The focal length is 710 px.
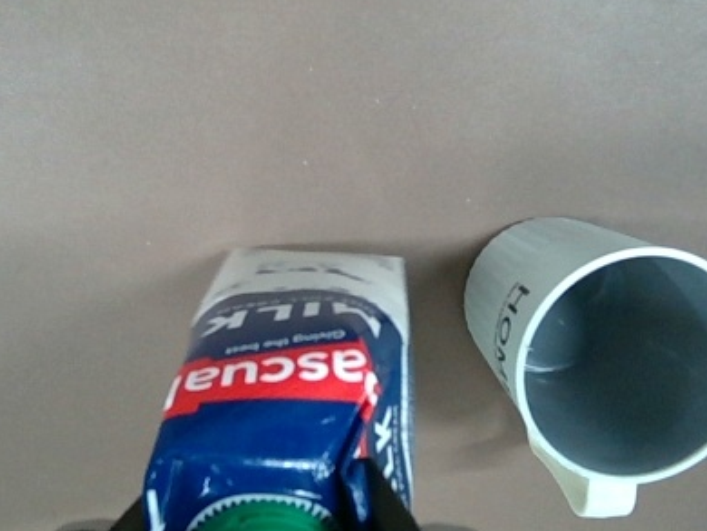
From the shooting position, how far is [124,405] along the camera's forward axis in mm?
330

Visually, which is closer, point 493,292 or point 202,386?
point 202,386

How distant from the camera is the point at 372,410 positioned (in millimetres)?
149

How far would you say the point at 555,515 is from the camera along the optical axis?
0.35m

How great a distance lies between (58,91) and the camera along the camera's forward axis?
30.0cm

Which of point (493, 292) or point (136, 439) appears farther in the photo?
point (136, 439)

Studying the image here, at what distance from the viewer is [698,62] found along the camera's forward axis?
1.031 ft

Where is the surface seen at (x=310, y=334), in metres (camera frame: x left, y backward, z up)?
(0.011, -0.172, -0.017)

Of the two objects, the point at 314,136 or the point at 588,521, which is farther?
the point at 588,521

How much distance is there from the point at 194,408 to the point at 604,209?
0.24 m

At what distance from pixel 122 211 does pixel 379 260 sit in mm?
118

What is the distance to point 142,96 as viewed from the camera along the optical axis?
30.2cm

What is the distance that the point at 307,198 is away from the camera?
316 mm

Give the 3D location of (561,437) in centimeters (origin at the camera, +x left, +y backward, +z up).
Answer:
(-7.6, -26.4, -6.4)

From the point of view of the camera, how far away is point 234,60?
30.1 cm

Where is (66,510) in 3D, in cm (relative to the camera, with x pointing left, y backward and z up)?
(14.1, -33.9, -12.0)

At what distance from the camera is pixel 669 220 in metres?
0.33

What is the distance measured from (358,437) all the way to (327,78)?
7.97 inches

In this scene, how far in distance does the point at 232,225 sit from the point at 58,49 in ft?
0.35

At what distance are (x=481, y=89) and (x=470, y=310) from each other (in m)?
0.10

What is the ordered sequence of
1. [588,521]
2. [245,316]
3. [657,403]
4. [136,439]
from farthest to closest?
[588,521] → [136,439] → [657,403] → [245,316]

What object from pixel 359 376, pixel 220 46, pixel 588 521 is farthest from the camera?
pixel 588 521

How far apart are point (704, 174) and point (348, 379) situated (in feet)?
0.80
